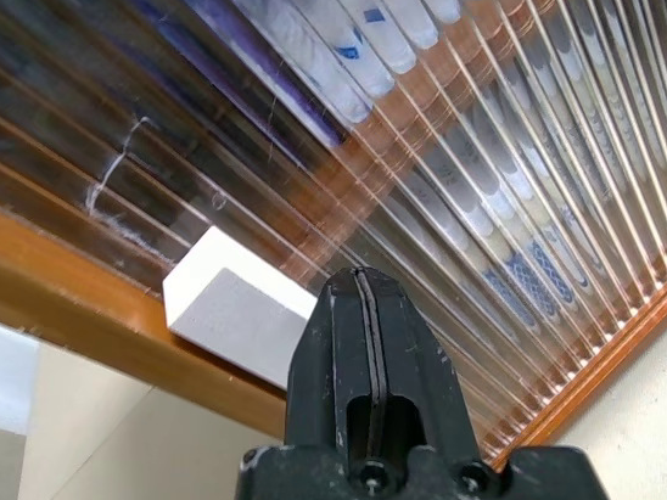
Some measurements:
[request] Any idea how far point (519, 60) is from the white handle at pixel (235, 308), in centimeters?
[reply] It's about 9.9 centimeters.
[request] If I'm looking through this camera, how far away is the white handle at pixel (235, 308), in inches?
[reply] Somewhere near 3.8 inches.
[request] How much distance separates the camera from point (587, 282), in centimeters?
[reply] Around 17.3 centimeters.
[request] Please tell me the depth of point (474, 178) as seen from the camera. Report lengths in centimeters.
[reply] Roughly 13.8 centimeters from the viewpoint.
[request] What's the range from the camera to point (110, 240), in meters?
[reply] Close to 0.097 meters.
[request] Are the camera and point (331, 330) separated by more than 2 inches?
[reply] yes
